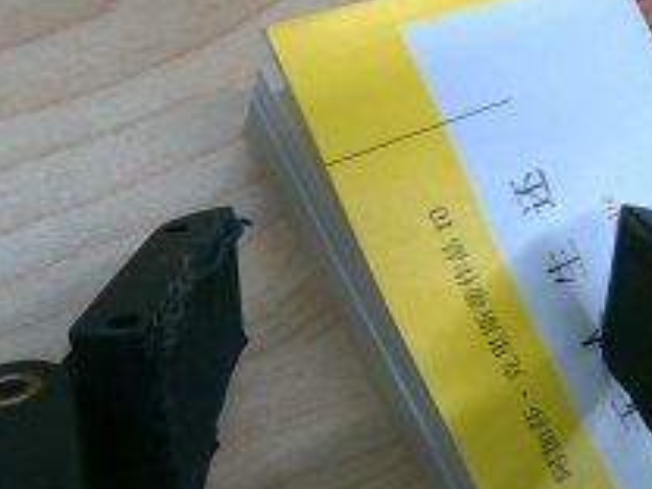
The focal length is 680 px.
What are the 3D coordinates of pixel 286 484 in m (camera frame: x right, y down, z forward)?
(-0.006, 0.038, 0.108)

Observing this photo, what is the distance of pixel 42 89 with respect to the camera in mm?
126

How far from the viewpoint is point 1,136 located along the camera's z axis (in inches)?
4.78

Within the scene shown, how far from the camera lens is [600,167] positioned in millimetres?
104

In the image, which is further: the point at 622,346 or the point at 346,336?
the point at 346,336

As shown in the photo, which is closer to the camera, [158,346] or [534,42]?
[158,346]

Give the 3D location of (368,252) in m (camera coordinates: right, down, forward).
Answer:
(0.006, 0.001, 0.091)

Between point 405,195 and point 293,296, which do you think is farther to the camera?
point 293,296

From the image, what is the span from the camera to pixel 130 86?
0.426 feet

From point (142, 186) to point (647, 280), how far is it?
84 millimetres

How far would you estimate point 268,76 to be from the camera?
0.327 ft

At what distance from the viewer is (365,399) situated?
0.115 m

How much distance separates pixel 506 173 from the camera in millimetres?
99

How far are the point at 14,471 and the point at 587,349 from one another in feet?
0.243

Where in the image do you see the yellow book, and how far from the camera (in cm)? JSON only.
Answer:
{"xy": [597, 133], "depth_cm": 10.5}

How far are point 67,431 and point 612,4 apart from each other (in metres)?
0.107

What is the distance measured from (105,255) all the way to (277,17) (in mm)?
61

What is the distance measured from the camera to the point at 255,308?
118 millimetres
